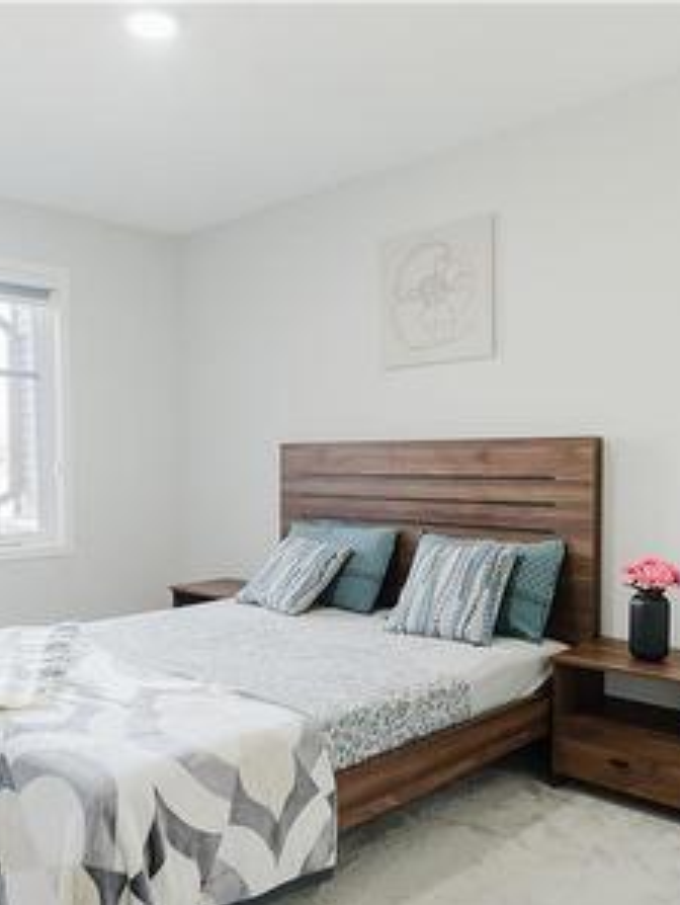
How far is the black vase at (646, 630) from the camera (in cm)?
284.0
